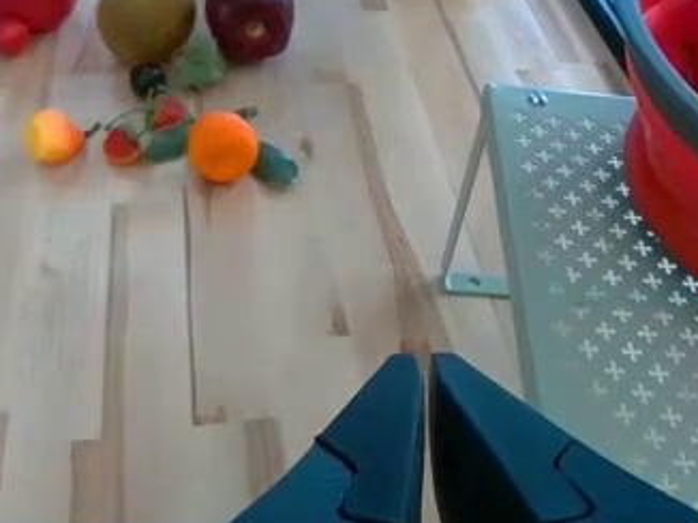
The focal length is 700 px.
(1) When swapping the brown kiwi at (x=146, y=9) and the dark red fruit at (x=251, y=5), which object travels toward the left of the frame: the dark red fruit at (x=251, y=5) or the brown kiwi?
Solution: The dark red fruit
(2) Which of the brown kiwi or the dark red fruit at (x=251, y=5) would a right-to-left scan of the image pass over second?
Solution: The brown kiwi
(3) A horizontal line sweeps down the photo from the top edge. Which of the dark red fruit at (x=251, y=5) or the orange fruit at (x=221, y=138) does it touch first?
Solution: The dark red fruit
(4) If the camera turned away from the orange fruit at (x=221, y=138) by mistake, from which edge of the view would the orange fruit at (x=221, y=138) leave, left or right?
Solution: Left
